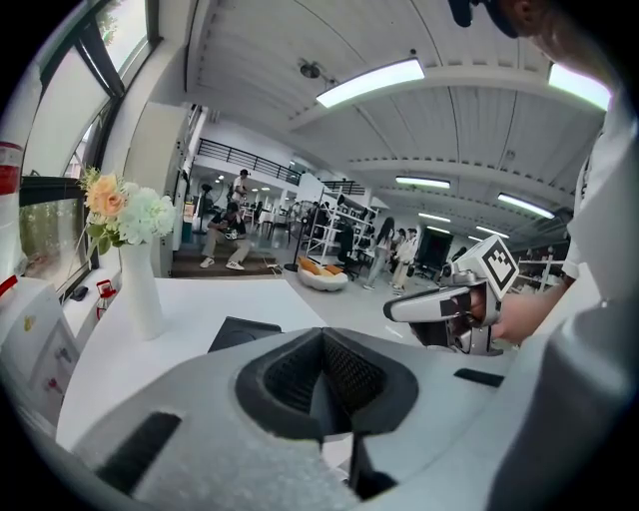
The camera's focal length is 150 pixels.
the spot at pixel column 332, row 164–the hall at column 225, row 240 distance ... 307.7 centimeters
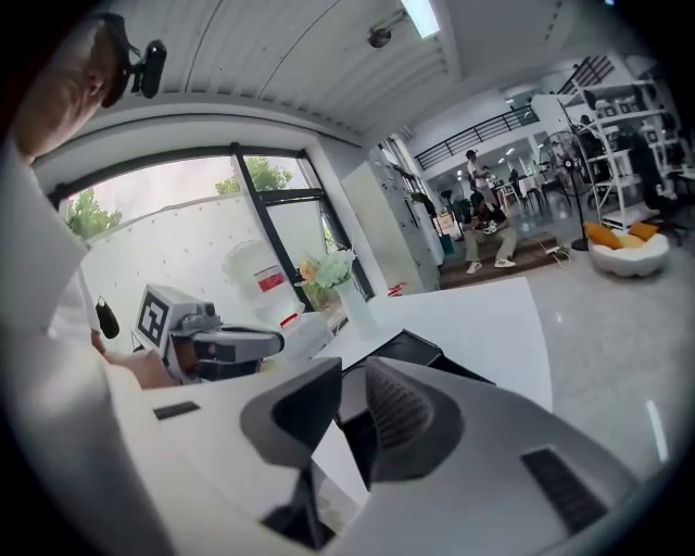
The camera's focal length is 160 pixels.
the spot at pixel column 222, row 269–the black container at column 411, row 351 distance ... 135.1 centimeters
